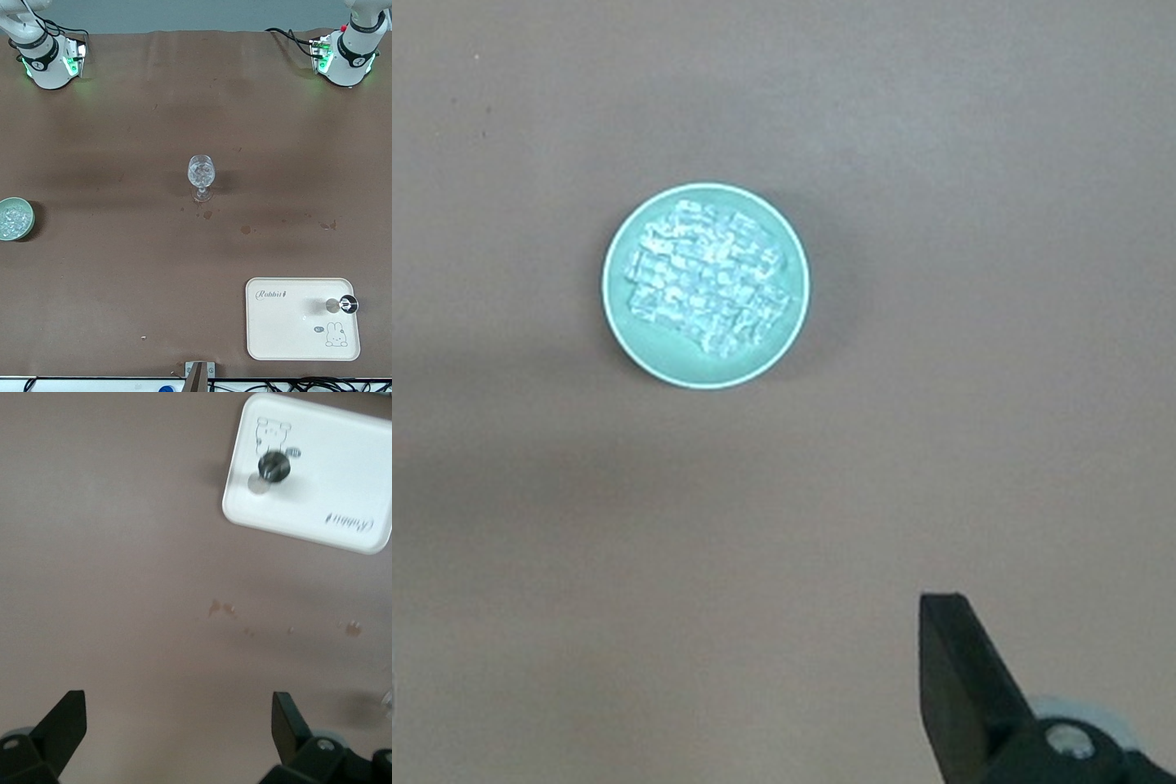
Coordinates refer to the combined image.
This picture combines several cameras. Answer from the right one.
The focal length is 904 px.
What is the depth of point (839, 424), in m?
0.649
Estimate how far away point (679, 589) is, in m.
0.662
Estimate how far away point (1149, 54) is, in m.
0.624
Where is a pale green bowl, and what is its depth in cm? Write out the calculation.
Position in the image: (702, 287)
Endpoints: (602, 287), (809, 287)
Apparent size = 809 - 602 = 207 px
Actual size ≈ 13.7 cm
Distance from the camera = focal length * actual size / apparent size = 904 * 13.7 / 207 = 59.8 cm
